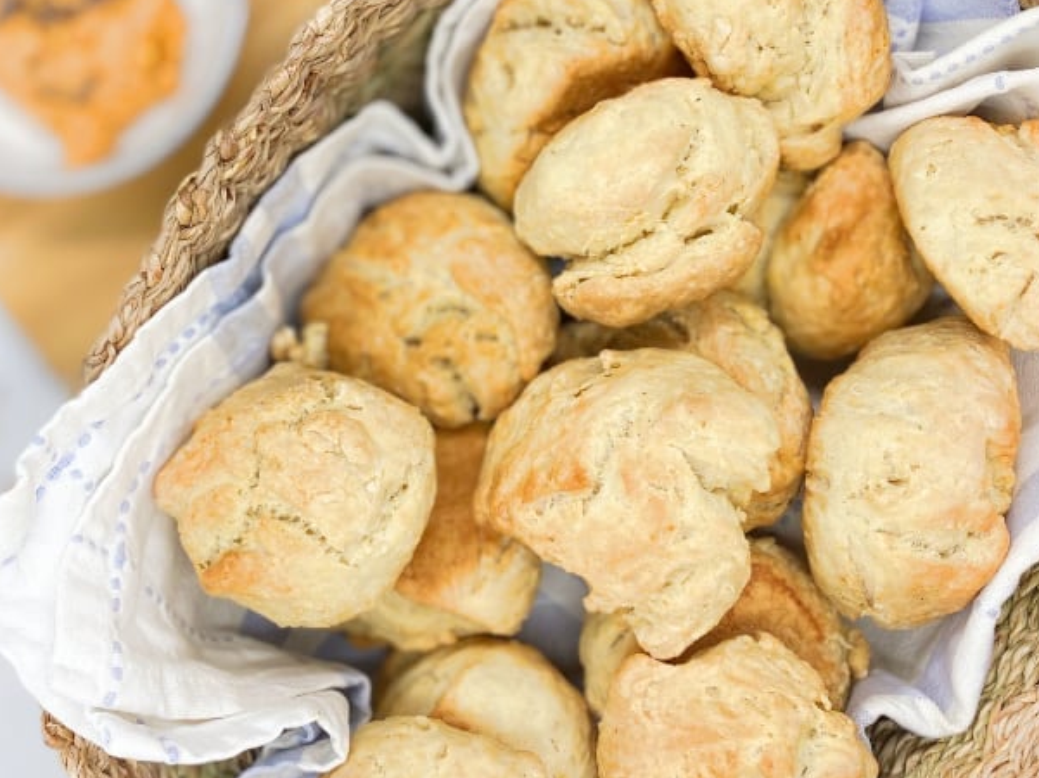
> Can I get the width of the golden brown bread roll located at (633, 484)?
Maybe 7 centimetres.
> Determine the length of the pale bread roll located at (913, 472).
I'd guess 7 centimetres.
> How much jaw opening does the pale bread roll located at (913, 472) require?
5 centimetres, roughly.
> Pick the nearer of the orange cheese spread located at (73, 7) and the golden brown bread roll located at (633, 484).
That's the golden brown bread roll.
